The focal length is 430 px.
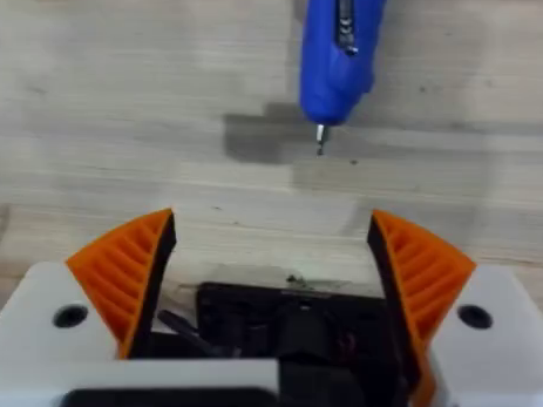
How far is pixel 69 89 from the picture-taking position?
12.76 inches

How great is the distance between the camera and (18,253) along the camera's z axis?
406 millimetres

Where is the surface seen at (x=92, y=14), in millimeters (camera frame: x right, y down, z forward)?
(-127, -134, 297)

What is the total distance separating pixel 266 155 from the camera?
336 millimetres

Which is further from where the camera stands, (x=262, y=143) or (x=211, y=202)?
(x=211, y=202)

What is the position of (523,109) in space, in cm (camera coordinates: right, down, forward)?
(17.6, -6.6, 30.3)

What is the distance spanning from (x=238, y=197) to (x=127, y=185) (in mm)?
95

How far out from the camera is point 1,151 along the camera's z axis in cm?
35.5

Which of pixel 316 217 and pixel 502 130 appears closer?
pixel 502 130

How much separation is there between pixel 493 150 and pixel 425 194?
5.7 centimetres

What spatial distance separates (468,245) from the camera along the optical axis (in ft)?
1.169

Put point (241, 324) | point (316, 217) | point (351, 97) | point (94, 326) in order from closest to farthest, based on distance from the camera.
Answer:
point (94, 326) → point (351, 97) → point (316, 217) → point (241, 324)

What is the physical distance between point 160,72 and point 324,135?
129 mm

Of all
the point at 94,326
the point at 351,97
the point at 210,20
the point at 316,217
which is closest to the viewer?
the point at 94,326

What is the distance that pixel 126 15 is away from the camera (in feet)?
0.969

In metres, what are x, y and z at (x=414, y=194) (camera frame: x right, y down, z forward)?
(0.112, -0.007, 0.339)

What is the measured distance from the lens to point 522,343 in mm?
112

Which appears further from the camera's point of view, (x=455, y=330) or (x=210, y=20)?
(x=210, y=20)

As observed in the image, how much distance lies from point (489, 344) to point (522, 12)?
250 mm

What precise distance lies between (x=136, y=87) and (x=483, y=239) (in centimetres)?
29.9

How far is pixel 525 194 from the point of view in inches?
13.02

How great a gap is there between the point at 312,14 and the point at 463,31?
0.107 meters

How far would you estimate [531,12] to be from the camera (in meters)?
0.275
